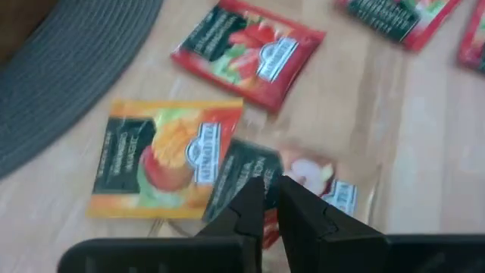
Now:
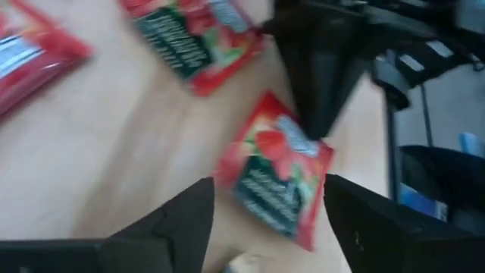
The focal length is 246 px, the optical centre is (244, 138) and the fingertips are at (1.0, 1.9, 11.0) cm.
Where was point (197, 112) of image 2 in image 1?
[414, 66]
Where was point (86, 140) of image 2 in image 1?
[337, 98]
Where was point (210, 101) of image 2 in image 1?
[423, 55]
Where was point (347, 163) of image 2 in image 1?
out of view
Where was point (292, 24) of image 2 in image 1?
out of view
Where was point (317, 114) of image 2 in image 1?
out of view
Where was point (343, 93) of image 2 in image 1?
out of view
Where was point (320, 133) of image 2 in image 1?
out of view
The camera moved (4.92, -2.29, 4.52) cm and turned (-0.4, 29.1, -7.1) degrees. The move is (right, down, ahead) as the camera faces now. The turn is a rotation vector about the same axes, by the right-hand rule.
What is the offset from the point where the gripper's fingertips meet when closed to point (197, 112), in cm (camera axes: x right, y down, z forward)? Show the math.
Match in image 1: (414, 66)
Lens distortion: small
Corrected for the turn = (414, 66) rotated by (0.4, -29.1, 7.1) degrees = (274, 88)
Parallax in x = 274 − 197 = 77 px
Pixels from centre = 274 − 244 = 30 px
Depth = (focal length × move right − pixels from centre × move ahead) ÷ parallax = (246 × 4.92 − 30 × 4.52) ÷ 77 = (1210.32 − 135.6) ÷ 77 = 1074.72 ÷ 77 = 14.0 cm
Right of the camera = (x − centre x) × depth ÷ focal length = (197 − 244) × 14.0 ÷ 246 = -2.7 cm
Down from the camera = (y − centre y) × depth ÷ focal length = (112 − 138) × 14.0 ÷ 246 = -1.5 cm
From the fingertips = (right, down, depth) − fingertips = (-2.7, -1.5, 14.0) − (1.0, 1.9, 11.0) = (-3.7, -3.4, 3.0) cm
Between the fingers? no
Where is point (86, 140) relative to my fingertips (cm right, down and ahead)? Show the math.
Match in image 1: (337, 98)
Lens distortion: small
Corrected for the turn = (337, 98) rotated by (0.4, -29.1, 7.1) degrees = (212, 102)
Parallax in x = 212 − 86 = 126 px
Pixels from centre = 212 − 244 = -32 px
Depth = (focal length × move right − pixels from centre × move ahead) ÷ parallax = (246 × 4.92 − (-32) × 4.52) ÷ 126 = (1210.32 − (-144.64)) ÷ 126 = 1354.96 ÷ 126 = 10.8 cm
Right of the camera = (x − centre x) × depth ÷ focal length = (86 − 244) × 10.8 ÷ 246 = -6.9 cm
Down from the camera = (y − centre y) × depth ÷ focal length = (140 − 138) × 10.8 ÷ 246 = 0.1 cm
From the fingertips = (right, down, depth) − fingertips = (-6.9, 0.1, 10.8) − (1.0, 1.9, 11.0) = (-7.9, -1.8, -0.2) cm
Between the fingers? no
